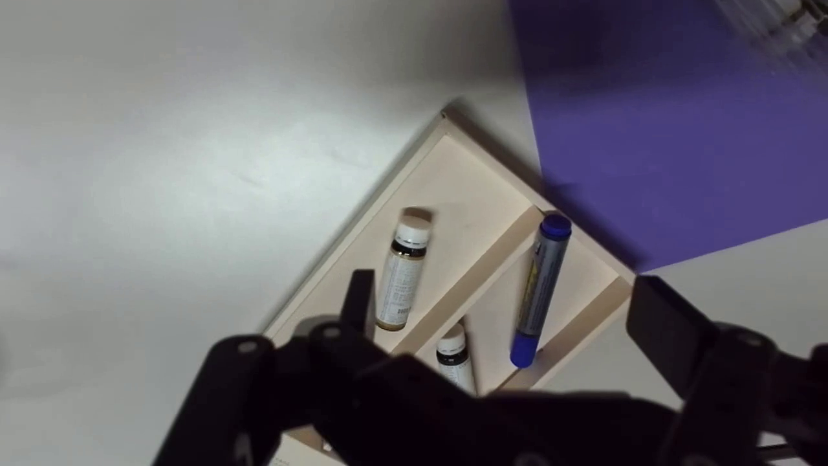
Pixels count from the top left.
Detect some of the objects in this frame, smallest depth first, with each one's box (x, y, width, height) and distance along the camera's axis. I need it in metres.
blue marker: [510, 214, 62, 154], 0.298 m
purple paper sheet: [512, 0, 316, 272], 0.302 m
small glass bottle: [376, 216, 55, 115], 0.307 m
wooden tray: [266, 109, 368, 286], 0.320 m
small glass bottle: [436, 324, 41, 71], 0.340 m

